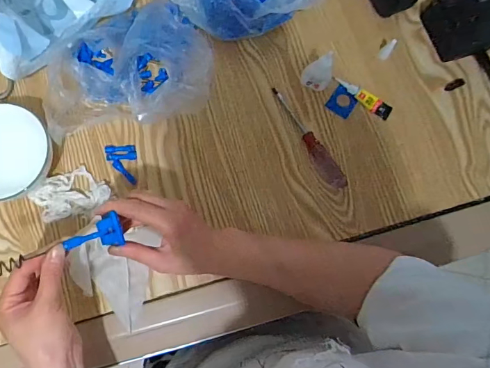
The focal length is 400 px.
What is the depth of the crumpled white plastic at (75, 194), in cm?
48.4
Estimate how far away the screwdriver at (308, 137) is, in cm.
49.7
